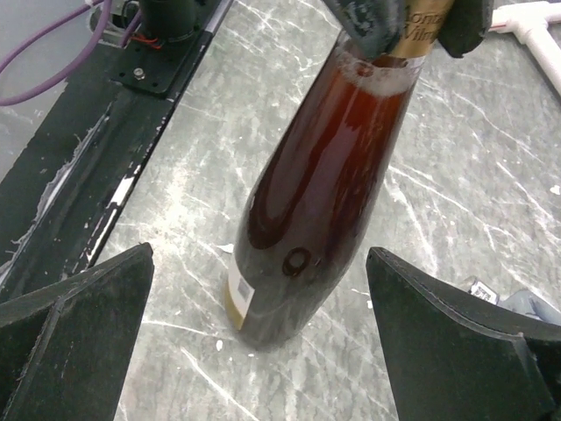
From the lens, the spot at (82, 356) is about 9.6 cm away.
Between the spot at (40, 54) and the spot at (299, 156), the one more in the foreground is the spot at (299, 156).
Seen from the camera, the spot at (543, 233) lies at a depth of 40.5 cm.
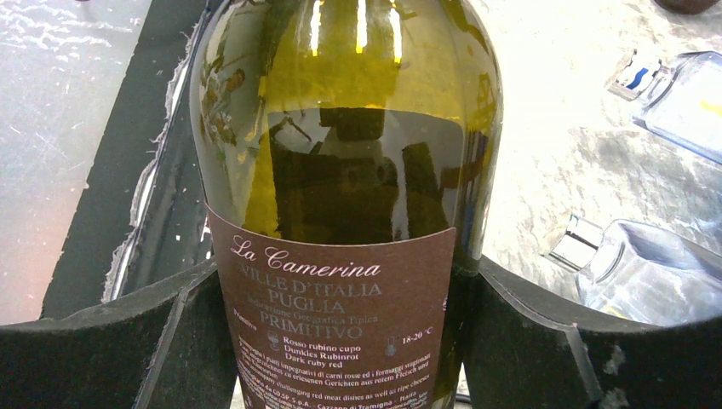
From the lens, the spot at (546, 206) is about 31.9 cm away.
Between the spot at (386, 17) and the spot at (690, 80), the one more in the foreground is the spot at (386, 17).
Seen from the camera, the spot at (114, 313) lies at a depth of 7.5 cm.
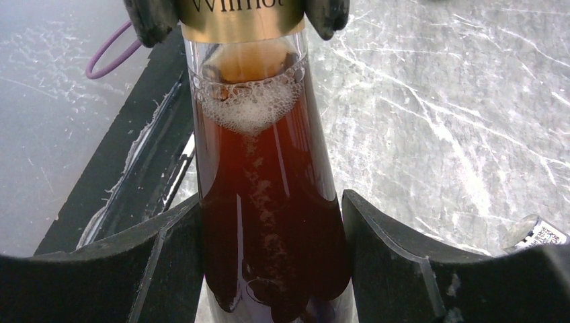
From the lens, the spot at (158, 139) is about 34.9 cm away.
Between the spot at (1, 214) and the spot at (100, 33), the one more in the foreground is the spot at (1, 214).
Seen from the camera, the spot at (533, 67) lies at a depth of 33.4 cm.
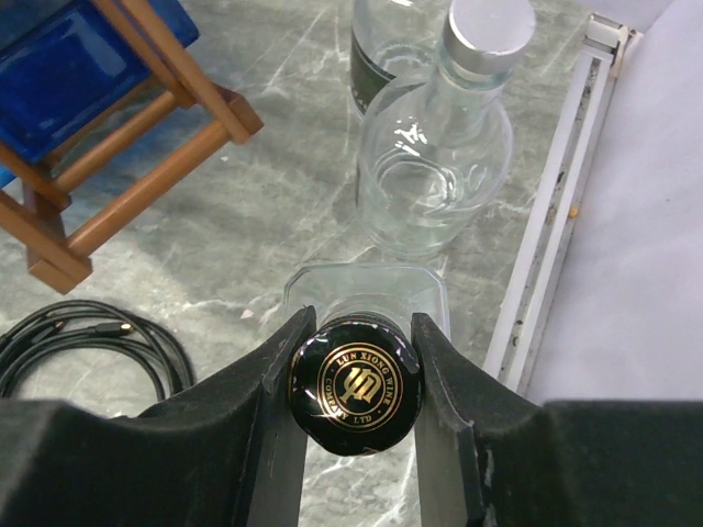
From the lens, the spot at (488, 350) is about 38.9 cm away.
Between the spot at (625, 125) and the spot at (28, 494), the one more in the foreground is the spot at (28, 494).
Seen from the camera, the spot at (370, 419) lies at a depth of 10.0 cm.
